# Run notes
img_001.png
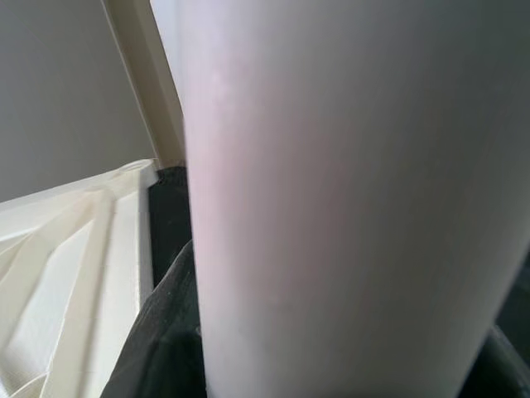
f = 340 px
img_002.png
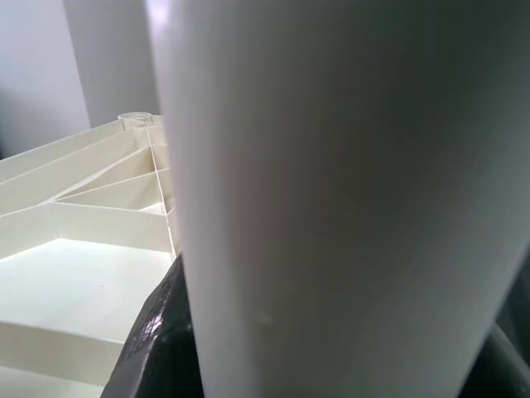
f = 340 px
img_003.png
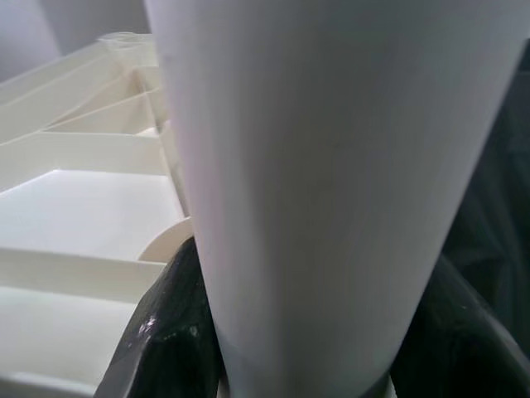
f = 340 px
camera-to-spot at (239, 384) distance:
0.064m.
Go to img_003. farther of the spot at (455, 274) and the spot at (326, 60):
The spot at (455, 274).
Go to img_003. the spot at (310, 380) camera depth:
0.057m.
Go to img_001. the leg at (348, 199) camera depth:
0.046m.
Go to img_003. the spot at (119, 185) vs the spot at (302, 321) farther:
The spot at (119, 185).
